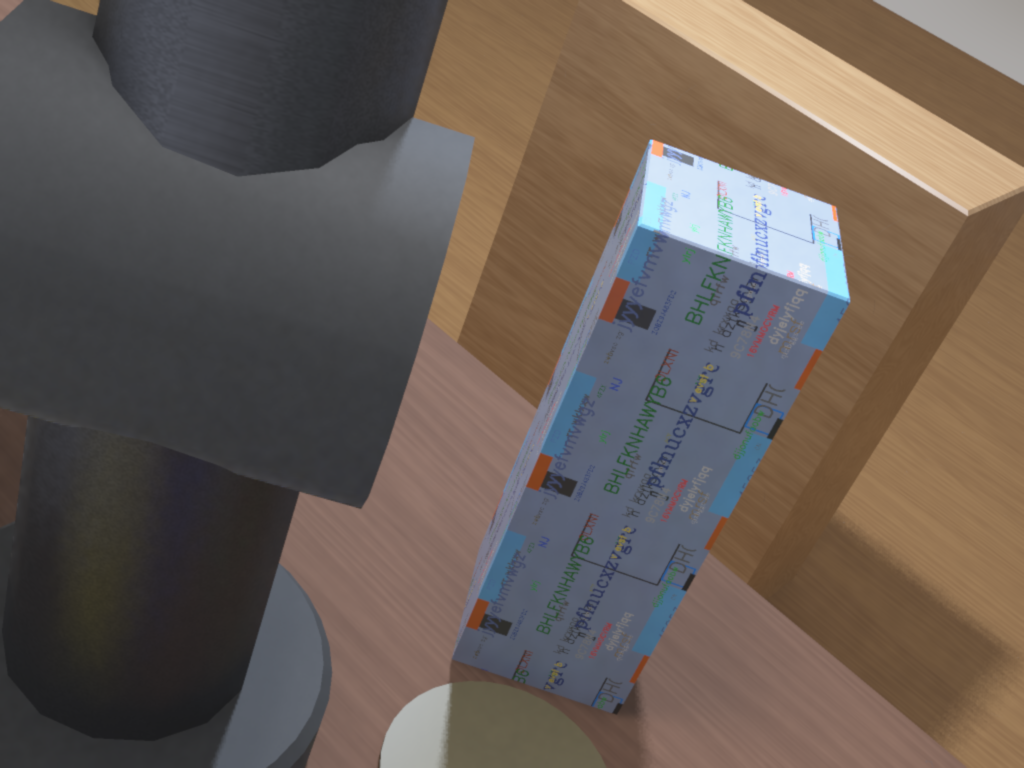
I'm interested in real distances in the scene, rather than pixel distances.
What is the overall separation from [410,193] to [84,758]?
0.682 feet

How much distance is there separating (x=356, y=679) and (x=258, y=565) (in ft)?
0.420

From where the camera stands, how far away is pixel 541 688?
51.0 cm

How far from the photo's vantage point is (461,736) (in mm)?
476

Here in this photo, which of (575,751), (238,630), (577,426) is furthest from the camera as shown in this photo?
(575,751)

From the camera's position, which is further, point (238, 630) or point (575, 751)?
point (575, 751)

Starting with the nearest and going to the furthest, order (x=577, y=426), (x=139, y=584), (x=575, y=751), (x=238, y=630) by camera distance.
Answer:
(x=139, y=584) < (x=238, y=630) < (x=577, y=426) < (x=575, y=751)

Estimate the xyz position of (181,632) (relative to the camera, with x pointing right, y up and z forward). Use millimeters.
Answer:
(-95, -72, 370)

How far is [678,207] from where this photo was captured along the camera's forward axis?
409mm

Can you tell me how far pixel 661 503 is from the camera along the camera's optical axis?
0.450m

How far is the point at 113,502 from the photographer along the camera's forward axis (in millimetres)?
338

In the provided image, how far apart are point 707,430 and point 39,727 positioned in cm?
23.1

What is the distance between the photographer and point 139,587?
35.5 centimetres

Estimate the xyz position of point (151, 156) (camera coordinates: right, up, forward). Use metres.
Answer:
(-0.081, 0.051, 0.288)

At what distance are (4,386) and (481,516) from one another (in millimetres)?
301

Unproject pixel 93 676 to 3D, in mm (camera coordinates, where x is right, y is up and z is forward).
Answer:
(-123, -86, 377)

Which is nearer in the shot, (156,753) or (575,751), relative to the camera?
(156,753)

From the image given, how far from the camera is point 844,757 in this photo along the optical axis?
1.753ft

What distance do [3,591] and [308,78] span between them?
0.230 m

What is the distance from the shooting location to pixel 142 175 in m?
0.287

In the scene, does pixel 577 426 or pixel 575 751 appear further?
pixel 575 751

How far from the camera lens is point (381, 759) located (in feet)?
1.500
